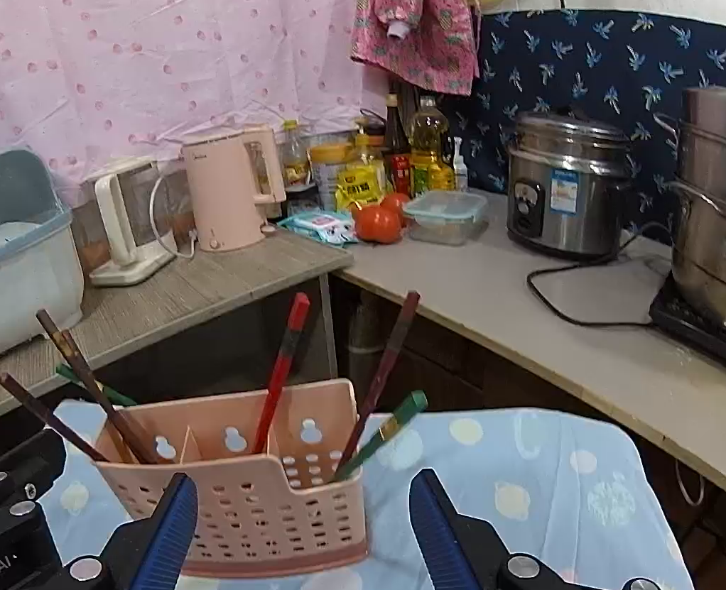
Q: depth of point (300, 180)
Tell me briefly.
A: Estimated at 104.6 centimeters.
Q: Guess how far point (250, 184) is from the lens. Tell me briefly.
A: 81.8 centimeters.
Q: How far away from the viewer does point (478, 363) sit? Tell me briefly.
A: It's roughly 74.9 centimeters from the lens.
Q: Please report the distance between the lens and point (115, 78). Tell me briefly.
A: Close to 72.2 centimeters.
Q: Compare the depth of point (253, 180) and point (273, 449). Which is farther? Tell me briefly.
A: It's point (253, 180).
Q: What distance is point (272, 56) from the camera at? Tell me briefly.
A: Depth: 95.2 centimeters.
